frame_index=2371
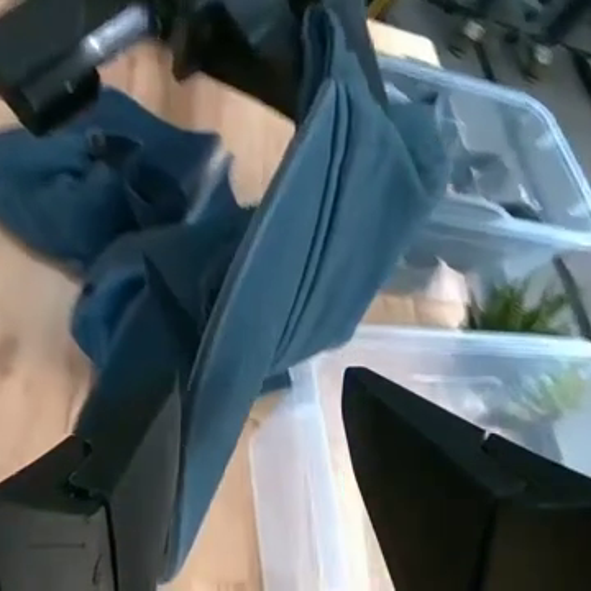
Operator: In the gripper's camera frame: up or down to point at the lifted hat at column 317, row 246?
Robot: Up.
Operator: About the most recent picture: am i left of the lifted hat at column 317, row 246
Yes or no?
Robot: Yes.
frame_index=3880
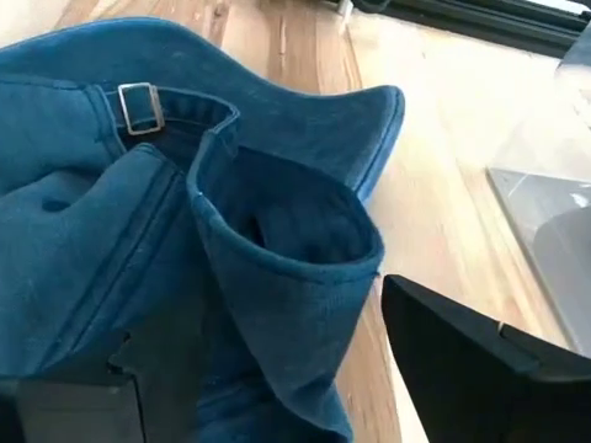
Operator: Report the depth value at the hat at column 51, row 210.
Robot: 0.13 m.
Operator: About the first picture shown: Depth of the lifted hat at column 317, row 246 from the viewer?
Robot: 0.16 m.
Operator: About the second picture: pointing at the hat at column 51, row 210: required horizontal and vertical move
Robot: Left by 0.08 m / up by 0.01 m.
